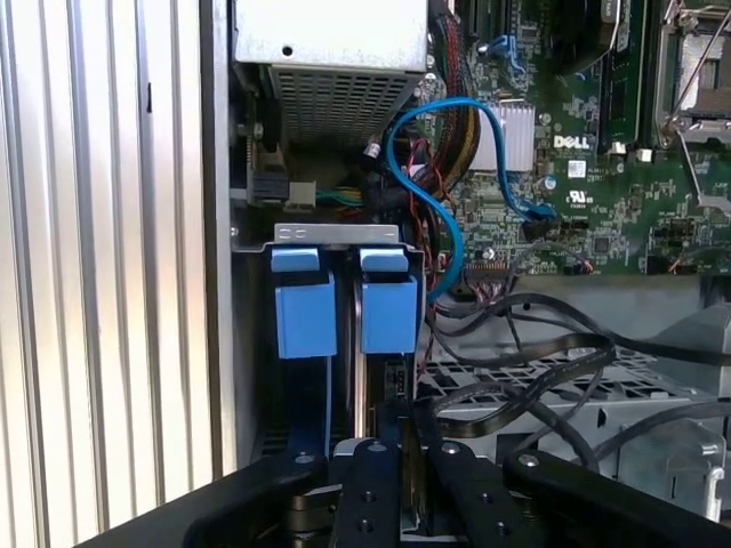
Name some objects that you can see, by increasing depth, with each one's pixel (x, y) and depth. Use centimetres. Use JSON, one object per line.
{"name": "silver heat sink", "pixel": [338, 71], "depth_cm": 14.8}
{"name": "black cable", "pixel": [700, 411], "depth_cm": 21.4}
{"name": "black cooling fan", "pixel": [583, 31], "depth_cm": 24.8}
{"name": "ribbed metal panel", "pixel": [105, 409], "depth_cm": 29.7}
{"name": "black cable", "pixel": [459, 312], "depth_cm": 31.0}
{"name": "black cable", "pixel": [516, 263], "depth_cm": 31.1}
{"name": "green motherboard", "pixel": [626, 201], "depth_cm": 32.2}
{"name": "black cable", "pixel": [535, 351], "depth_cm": 32.8}

